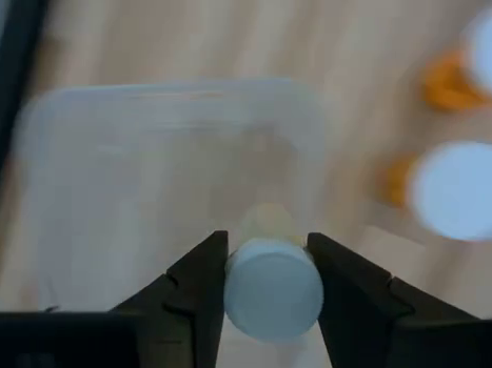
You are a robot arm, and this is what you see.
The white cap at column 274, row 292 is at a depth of 8.4 cm.
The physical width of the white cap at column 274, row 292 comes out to 2.4 cm.
